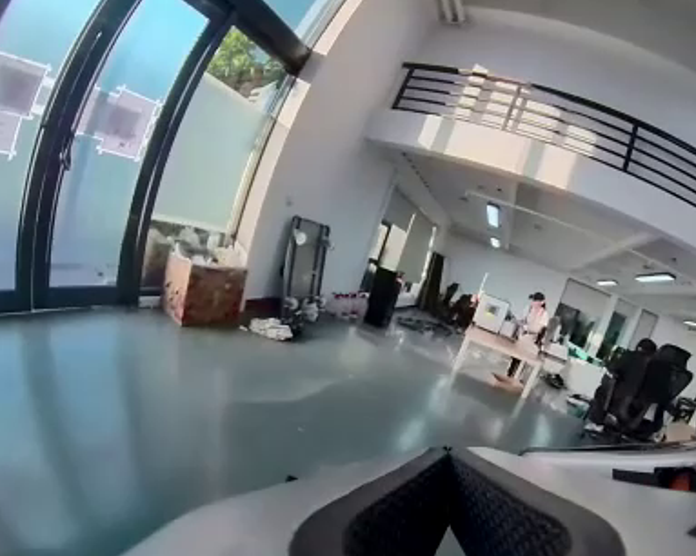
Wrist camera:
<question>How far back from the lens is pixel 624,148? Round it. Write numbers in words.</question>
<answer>two hundred seven centimetres</answer>
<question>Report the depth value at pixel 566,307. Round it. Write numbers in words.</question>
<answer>four hundred thirty centimetres</answer>
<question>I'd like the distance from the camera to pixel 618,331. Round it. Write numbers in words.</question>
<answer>three hundred sixty-seven centimetres</answer>
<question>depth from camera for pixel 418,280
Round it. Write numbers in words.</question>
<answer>six hundred twenty-nine centimetres</answer>
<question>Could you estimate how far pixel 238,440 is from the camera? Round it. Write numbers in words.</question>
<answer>one hundred twenty-two centimetres</answer>
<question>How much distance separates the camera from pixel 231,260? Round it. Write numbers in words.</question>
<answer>two hundred sixty-two centimetres</answer>
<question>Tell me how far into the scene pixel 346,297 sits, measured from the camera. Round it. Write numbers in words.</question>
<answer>four hundred forty-one centimetres</answer>
